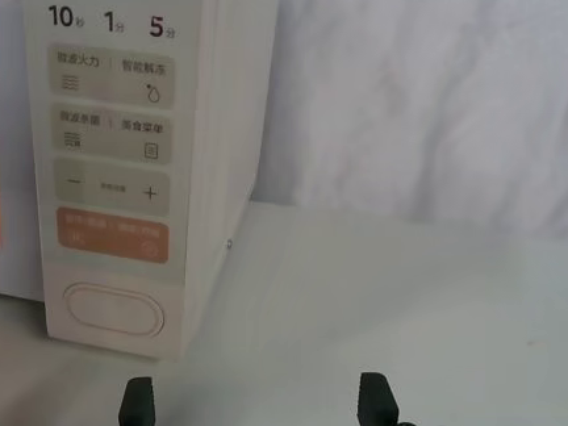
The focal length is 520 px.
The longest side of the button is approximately 5.5 cm.
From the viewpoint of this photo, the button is 27.8 cm away.
